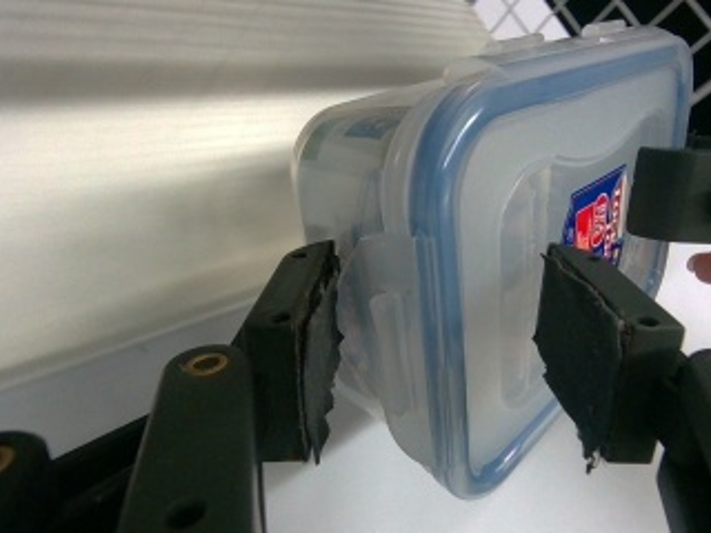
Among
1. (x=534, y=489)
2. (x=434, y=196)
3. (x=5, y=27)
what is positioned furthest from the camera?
(x=534, y=489)

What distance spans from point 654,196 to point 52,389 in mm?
161

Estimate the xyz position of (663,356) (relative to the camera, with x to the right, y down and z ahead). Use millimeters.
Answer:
(46, 13, 68)

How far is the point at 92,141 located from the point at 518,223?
0.135 meters

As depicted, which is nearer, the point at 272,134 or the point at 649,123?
the point at 649,123

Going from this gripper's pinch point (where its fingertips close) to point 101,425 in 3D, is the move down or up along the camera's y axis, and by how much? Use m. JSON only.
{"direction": "down", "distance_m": 0.036}

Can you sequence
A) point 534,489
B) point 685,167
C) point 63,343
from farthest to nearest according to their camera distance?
point 534,489
point 63,343
point 685,167

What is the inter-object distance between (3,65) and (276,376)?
0.147m

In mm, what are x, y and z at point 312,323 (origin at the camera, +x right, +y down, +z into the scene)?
(-7, 9, 79)

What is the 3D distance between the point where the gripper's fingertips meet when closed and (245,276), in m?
0.074

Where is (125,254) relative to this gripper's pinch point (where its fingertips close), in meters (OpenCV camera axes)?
(-0.086, -0.011, 0.035)

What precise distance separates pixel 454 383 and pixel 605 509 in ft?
0.561

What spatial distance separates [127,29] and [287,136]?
0.067 metres

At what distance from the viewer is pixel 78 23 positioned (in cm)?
17.4

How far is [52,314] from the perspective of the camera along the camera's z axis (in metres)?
0.131

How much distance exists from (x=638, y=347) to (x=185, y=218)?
13.7cm

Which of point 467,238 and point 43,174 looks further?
point 43,174

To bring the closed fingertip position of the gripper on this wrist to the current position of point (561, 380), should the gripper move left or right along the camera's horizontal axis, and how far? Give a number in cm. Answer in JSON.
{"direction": "right", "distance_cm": 2.1}

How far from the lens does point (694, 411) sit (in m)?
0.060

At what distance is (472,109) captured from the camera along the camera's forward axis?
7.6 cm

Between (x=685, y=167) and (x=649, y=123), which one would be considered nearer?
(x=685, y=167)

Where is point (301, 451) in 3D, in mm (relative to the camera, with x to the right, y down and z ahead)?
(-8, 29, 77)

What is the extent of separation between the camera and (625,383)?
0.228ft

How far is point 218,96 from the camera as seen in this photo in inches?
7.45

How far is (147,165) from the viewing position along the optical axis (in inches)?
6.40

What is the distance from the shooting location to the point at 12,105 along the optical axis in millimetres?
151

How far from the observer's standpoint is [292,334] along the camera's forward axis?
0.073 m
